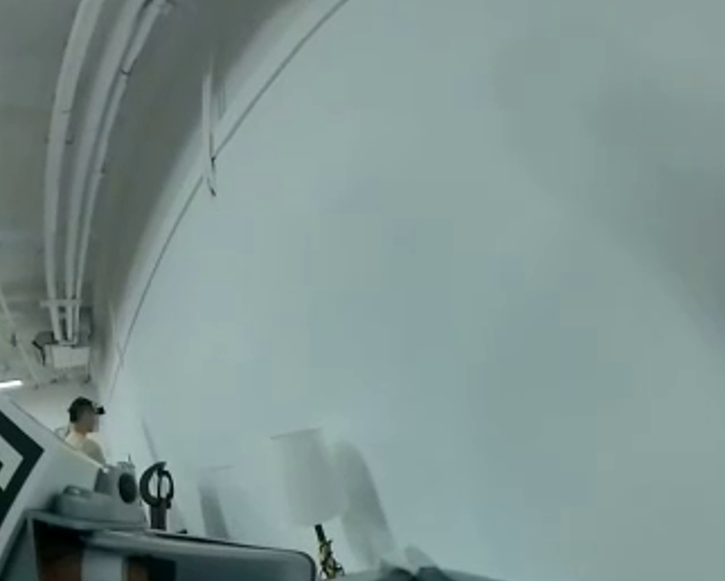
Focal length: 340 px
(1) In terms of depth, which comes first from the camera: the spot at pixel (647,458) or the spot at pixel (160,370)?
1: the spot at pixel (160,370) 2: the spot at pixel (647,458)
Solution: 2: the spot at pixel (647,458)
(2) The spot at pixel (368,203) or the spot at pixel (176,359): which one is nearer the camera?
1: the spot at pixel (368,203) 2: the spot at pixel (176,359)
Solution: 1: the spot at pixel (368,203)
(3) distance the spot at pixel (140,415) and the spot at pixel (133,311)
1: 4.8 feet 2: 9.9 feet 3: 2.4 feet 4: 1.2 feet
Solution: 3: 2.4 feet
